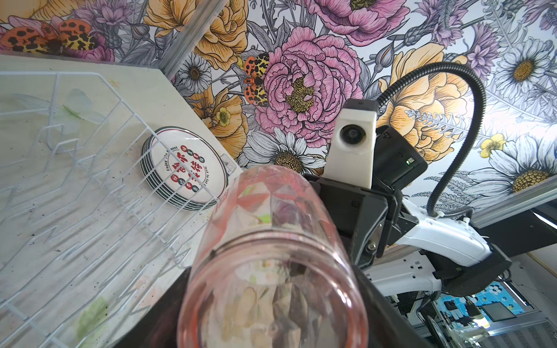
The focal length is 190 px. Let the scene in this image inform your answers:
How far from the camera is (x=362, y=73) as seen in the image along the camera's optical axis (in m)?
0.587

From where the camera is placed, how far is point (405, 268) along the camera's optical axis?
0.417m

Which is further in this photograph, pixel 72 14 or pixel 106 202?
pixel 72 14

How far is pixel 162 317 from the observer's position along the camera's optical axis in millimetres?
67

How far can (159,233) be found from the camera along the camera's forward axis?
358mm

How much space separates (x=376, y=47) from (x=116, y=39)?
68.8cm

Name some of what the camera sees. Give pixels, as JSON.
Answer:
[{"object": "pink tumbler", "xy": [271, 228]}]

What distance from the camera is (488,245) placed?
355 millimetres

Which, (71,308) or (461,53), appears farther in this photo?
(461,53)

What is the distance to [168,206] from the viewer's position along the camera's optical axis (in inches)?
15.86

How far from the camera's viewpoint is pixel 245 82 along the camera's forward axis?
665 millimetres

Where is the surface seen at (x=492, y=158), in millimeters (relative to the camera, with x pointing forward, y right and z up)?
(596, 673, 25)

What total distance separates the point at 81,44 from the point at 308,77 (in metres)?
0.568

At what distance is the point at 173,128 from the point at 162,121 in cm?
8.1

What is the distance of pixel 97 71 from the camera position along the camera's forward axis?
0.443 metres

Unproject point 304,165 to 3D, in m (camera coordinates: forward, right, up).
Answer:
(0.723, 0.121, 0.009)

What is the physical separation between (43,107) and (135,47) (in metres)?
0.309

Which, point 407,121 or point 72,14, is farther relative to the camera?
point 407,121
